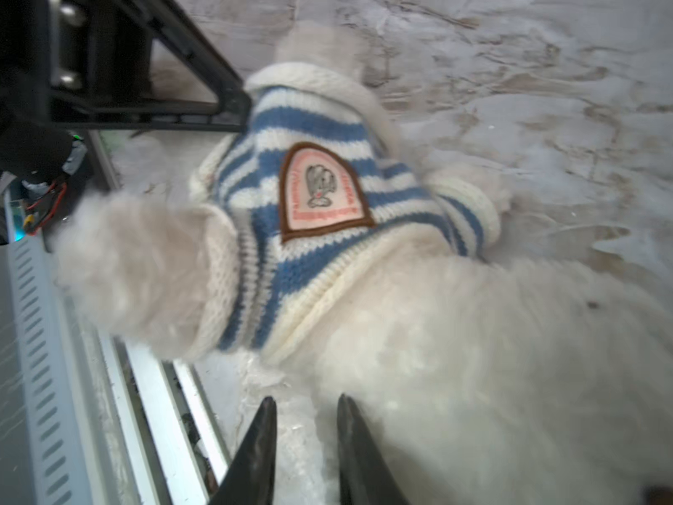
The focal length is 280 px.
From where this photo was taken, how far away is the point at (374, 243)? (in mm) roughly 99 millimeters
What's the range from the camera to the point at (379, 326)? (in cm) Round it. roughly 9 centimeters
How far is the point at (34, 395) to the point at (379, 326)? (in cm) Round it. roughly 27 centimeters
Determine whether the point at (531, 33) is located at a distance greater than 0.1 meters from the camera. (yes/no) yes
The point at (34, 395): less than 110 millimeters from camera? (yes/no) no
